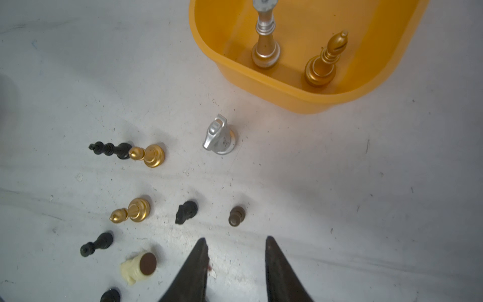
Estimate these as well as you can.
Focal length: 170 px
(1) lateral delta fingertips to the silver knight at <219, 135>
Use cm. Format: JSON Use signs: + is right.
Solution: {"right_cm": -1.4}
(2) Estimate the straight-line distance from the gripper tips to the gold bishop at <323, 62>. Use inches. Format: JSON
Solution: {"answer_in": 6.3}
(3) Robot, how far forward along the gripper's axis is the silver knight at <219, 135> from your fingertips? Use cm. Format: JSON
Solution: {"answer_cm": 7.5}
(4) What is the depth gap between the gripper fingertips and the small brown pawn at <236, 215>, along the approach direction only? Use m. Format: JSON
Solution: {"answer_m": 0.053}
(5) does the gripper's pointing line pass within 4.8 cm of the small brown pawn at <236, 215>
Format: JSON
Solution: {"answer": true}
